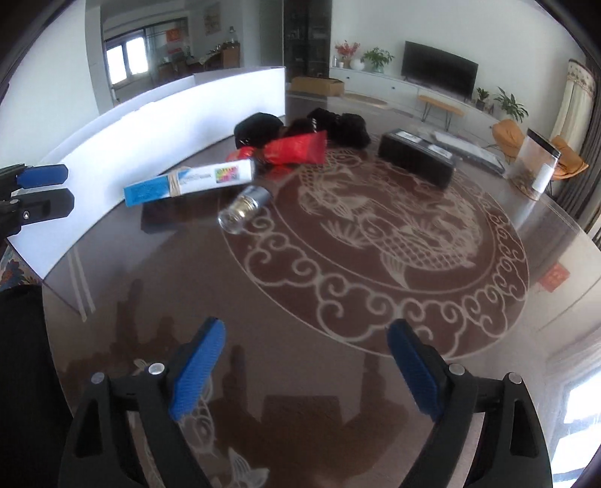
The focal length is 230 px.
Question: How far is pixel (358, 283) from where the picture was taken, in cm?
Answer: Around 15.6 centimetres

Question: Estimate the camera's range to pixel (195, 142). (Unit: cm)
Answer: Around 27.2 centimetres

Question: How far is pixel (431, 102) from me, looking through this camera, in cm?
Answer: Around 171.3 centimetres

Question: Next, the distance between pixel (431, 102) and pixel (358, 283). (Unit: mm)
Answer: Around 2585 millimetres

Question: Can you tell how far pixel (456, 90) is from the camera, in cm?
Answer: Around 163.8 centimetres

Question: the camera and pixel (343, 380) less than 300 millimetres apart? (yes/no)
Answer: Yes

